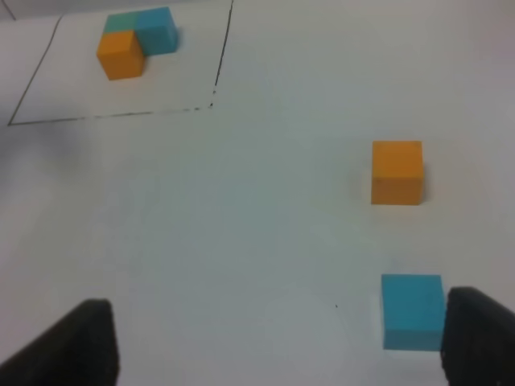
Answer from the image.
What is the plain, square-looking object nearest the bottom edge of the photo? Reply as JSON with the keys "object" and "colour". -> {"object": "block", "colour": "blue"}
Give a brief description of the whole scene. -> Several plain coloured blocks sit on a pale, smooth surface. Two of them stand apart on the right, while a small cluster sits inside a dark outline at the upper left. Blurry dark shapes show at the lower left and right edges.
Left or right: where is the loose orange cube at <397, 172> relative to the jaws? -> right
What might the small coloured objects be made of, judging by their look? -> Painted wood or plastic
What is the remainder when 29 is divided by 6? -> The remainder is 5, because 6 times 4 is 24 and 29 minus 24 is 5.
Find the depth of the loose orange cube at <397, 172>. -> 37.6 centimetres
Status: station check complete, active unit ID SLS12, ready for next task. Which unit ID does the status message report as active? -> The active unit ID is SLS12.
